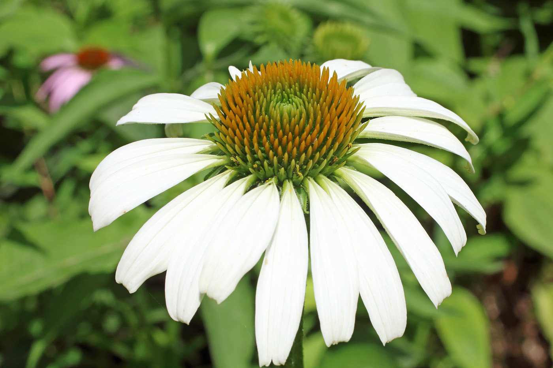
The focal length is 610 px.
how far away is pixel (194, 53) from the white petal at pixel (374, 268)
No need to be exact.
218 mm
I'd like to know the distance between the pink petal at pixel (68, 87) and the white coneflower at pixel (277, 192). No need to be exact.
232 mm
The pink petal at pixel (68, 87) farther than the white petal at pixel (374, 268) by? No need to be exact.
202 mm
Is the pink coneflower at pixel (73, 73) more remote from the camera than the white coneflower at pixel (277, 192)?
Yes
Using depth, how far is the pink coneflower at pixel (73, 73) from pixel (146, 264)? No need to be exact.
244 mm
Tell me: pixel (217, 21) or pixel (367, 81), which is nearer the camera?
Pixel (367, 81)
